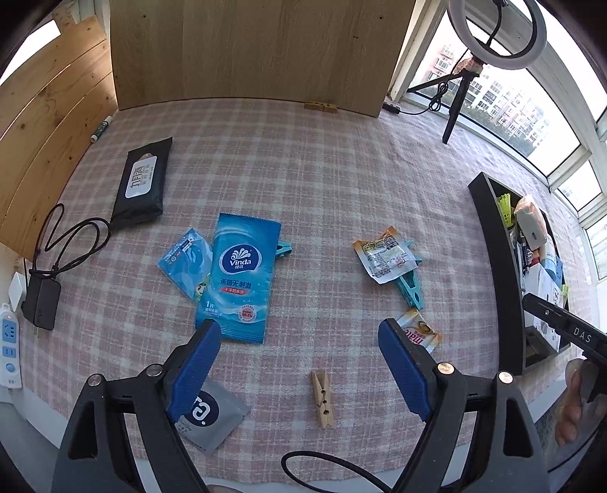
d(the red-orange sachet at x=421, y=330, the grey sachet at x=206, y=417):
23.8 cm.
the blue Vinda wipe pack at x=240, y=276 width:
6.0 cm.
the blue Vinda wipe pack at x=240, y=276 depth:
21.8 cm.
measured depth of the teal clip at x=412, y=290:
24.1 cm.
